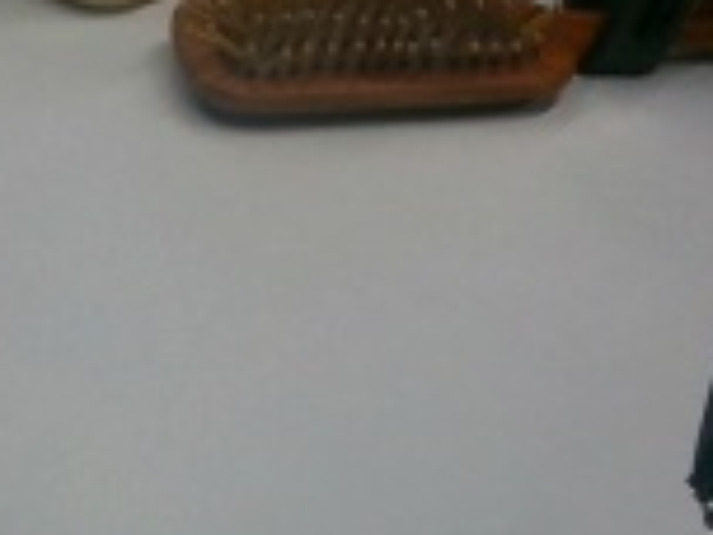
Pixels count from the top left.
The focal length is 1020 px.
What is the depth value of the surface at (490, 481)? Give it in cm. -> ~21.4 cm
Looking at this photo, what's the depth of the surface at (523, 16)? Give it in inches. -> ~13.8 in
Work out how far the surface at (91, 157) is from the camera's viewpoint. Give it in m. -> ~0.301 m
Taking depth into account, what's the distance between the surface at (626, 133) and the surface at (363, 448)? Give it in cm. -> ~17.3 cm
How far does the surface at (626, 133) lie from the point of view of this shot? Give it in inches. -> ~13.7 in
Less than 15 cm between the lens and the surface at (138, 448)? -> No
